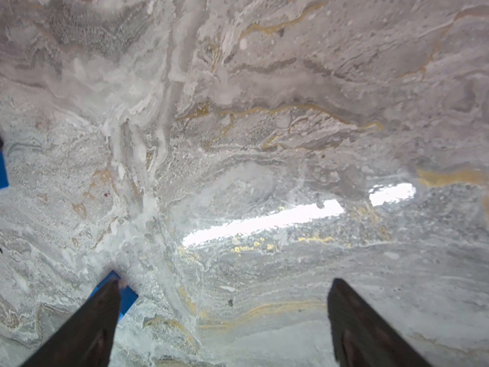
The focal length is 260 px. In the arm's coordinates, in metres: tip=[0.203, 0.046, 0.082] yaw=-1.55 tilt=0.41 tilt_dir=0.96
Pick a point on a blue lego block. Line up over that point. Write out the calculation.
Blue lego block: at (129, 295)
Spot straight below the gripper: (260, 205)
Offset right in the picture ≈ -0.110 m
Offset up in the picture ≈ -0.096 m
Picture right, in the arm's axes = (cos(yaw), sin(yaw)) = (cos(-1.55), sin(-1.55)) = (0.021, -1.000)
Picture up, in the arm's axes = (-sin(yaw), cos(yaw)) = (1.000, 0.021)
Move = offset right × picture right + offset up × picture up = -0.110 × (0.021, -1.000) + (-0.096) × (1.000, 0.021) = (-0.098, 0.108) m
New position = tip + move = (0.203, 0.046) + (-0.098, 0.108) = (0.105, 0.154) m
Length of the move = √((-0.098)² + 0.108²) = 0.146 m
Already lined up (within 0.02 m)? 0.146 ≥ 0.02, so no
